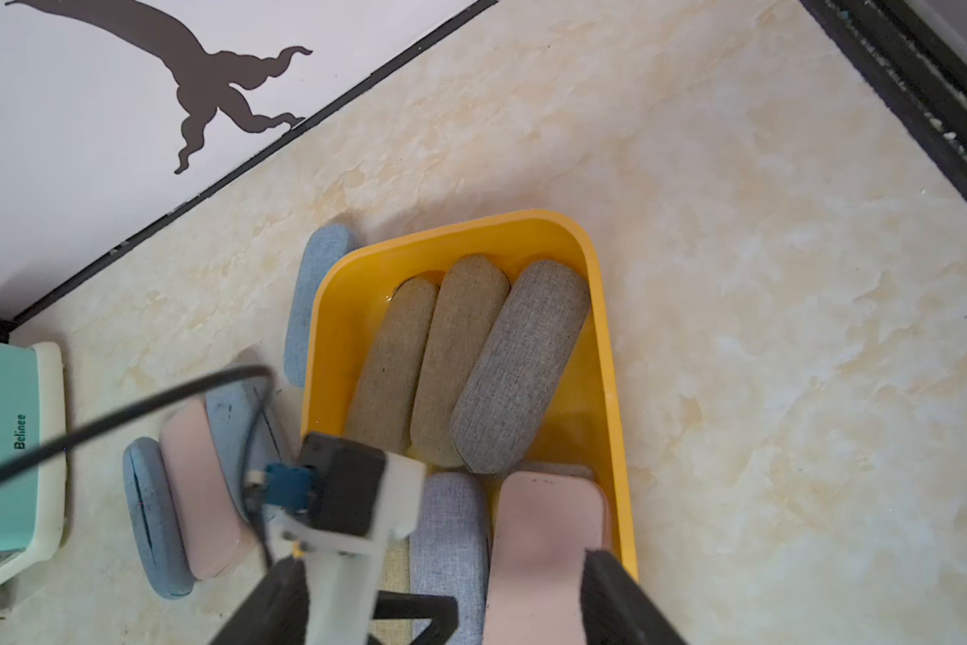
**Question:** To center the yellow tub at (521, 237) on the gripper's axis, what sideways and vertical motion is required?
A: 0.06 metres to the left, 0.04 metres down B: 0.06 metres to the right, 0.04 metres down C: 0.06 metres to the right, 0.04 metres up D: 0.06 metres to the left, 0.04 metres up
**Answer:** B

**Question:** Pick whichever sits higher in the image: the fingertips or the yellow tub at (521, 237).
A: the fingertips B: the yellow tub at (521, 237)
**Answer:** B

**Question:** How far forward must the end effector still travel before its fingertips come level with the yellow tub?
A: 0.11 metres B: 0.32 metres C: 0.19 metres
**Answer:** B

